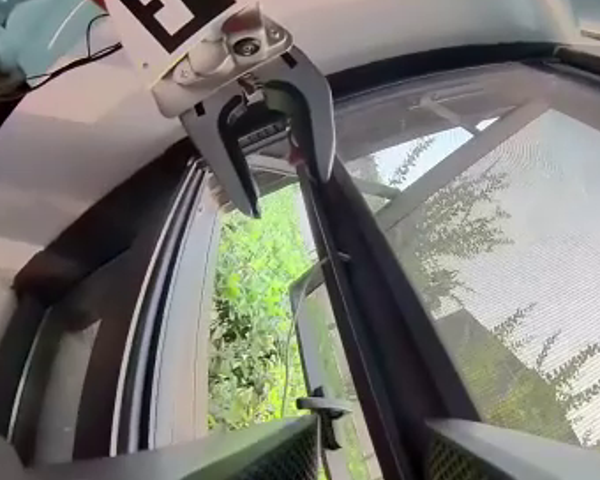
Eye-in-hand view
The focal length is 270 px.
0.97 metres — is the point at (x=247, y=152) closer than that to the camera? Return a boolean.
true
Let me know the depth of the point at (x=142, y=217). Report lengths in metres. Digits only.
0.532
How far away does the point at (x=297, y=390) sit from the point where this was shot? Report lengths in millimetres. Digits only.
624
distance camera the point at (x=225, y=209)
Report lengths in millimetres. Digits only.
574
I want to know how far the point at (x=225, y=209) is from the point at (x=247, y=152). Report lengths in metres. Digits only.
0.160
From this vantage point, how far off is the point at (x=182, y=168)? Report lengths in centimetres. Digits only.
48.0
